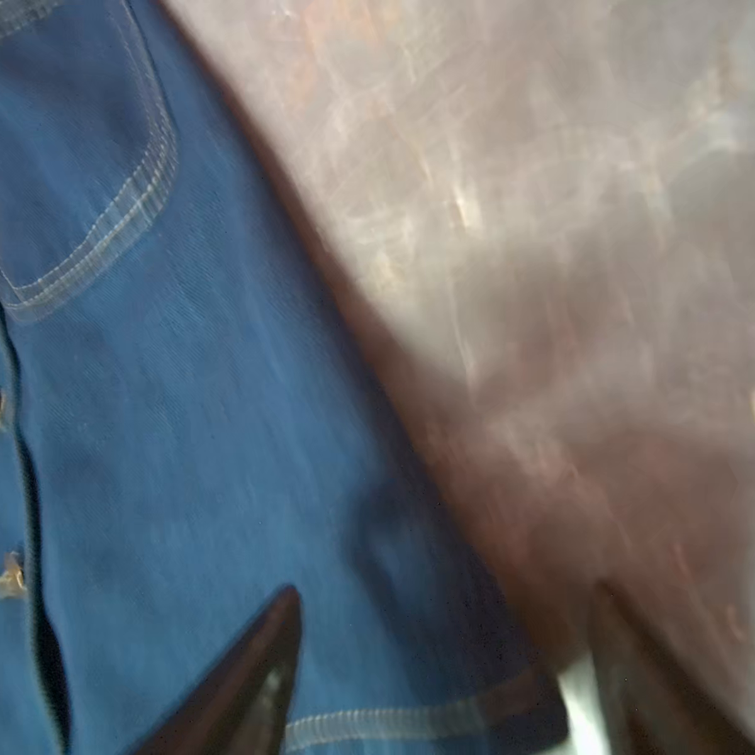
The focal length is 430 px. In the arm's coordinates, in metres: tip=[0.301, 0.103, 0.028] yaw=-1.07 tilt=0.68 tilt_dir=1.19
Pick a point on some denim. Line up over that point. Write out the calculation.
Denim: pixel (201, 467)
Where the gripper would land: (447, 594)
Offset right in the image ~ -0.082 m
Offset up in the image ~ 0.022 m
Image right, in the arm's axes = (cos(yaw), sin(yaw)) = (cos(-1.07), sin(-1.07)) = (0.480, -0.877)
Image up, in the arm's axes = (-sin(yaw), cos(yaw)) = (0.877, 0.480)
Move = offset right * image right + offset up * image up = -0.082 * (0.480, -0.877) + 0.022 * (0.877, 0.480) = (-0.020, 0.082) m
Goal = tip + move = (0.301, 0.103) + (-0.020, 0.082) = (0.281, 0.185) m
Distance to move = sqrt((-0.020)**2 + 0.082**2) = 0.084 m
Already lined up (within 0.02 m)? 0.084 >= 0.02, so no
